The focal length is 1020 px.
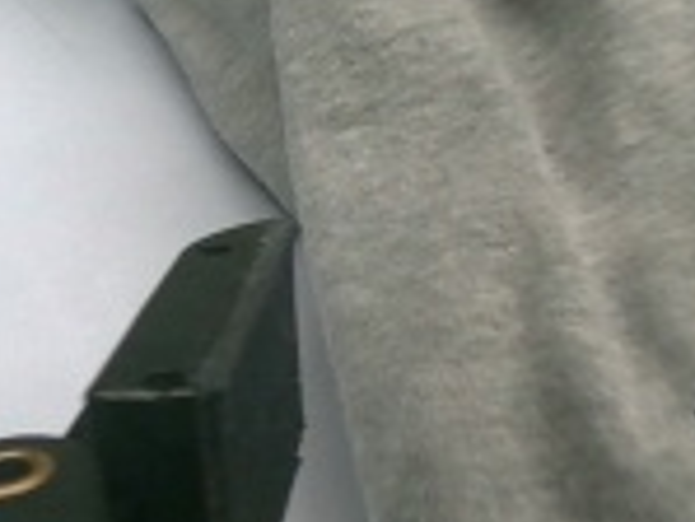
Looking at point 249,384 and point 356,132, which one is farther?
point 356,132

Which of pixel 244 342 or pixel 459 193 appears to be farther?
pixel 459 193

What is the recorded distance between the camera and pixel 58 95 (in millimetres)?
212

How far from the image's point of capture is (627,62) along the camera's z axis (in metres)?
0.217

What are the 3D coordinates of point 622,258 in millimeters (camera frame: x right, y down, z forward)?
(54, 0, 196)

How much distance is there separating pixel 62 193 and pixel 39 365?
0.126 ft

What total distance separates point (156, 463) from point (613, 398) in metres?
0.102

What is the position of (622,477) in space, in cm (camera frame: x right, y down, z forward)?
(4.4, 3.5, 15.7)

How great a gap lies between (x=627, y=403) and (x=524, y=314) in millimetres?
23

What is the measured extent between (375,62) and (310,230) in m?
0.038

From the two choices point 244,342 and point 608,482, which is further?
point 608,482

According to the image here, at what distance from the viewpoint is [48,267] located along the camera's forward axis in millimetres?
185

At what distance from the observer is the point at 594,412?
162 millimetres

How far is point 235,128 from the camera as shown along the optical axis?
20.4 cm

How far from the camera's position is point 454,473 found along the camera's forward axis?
14.8cm

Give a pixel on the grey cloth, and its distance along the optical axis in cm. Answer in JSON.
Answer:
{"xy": [543, 160], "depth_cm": 18.7}

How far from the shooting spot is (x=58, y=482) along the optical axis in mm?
77

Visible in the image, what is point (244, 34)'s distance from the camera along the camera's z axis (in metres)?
0.212
